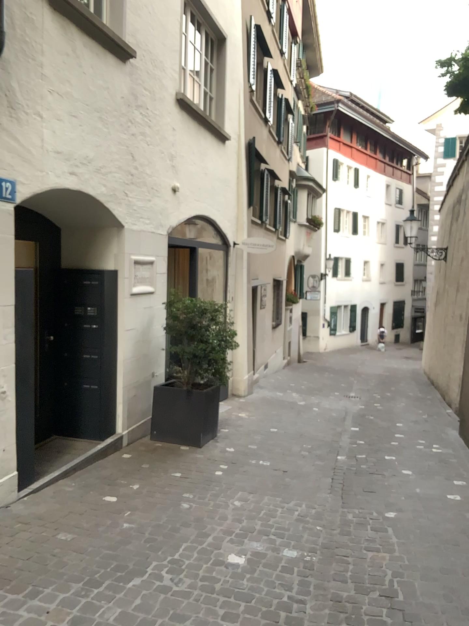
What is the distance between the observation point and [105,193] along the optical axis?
4887mm

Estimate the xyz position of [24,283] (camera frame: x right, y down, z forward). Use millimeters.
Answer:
(-1572, -205, 3889)

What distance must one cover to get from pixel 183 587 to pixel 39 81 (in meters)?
3.56

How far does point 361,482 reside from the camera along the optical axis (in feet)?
15.2

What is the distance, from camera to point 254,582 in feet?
9.66

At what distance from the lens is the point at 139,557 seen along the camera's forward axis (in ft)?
10.1

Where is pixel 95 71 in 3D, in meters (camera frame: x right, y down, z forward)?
(-1.24, -2.13, 4.63)

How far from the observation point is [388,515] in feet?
12.9

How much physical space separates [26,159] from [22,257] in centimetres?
71

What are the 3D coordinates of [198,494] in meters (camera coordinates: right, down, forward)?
(-0.30, 1.46, 4.18)

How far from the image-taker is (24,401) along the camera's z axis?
3938 millimetres

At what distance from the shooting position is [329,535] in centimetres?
357

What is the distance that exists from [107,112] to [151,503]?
3465 mm

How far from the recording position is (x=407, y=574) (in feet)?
10.1

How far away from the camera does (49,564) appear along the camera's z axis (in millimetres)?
2924

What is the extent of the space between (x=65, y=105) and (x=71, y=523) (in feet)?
10.4
